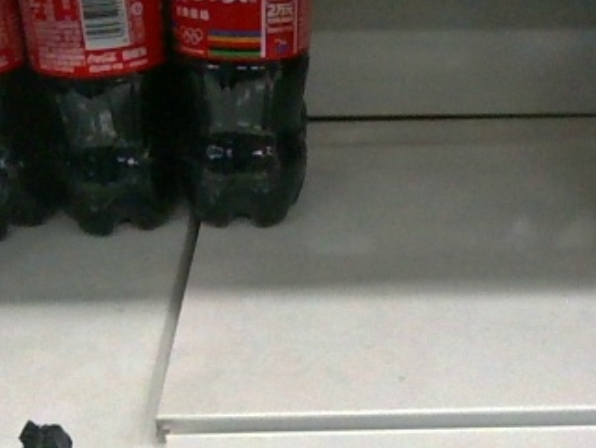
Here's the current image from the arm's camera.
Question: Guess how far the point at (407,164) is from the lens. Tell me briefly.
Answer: 21.0 in.

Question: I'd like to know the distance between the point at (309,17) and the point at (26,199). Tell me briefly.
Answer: Looks like 7.9 in.

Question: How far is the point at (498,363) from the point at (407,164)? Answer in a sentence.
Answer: They're about 9.3 in apart.

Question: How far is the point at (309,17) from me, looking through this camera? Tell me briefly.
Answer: Roughly 16.4 in.

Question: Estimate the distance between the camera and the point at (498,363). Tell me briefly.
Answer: Estimated at 12.7 in.

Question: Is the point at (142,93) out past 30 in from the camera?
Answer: No.

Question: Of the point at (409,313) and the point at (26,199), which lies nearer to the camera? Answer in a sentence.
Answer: It looks like the point at (409,313) is nearer.

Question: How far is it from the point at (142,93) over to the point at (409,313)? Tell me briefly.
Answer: Approximately 7.5 in.

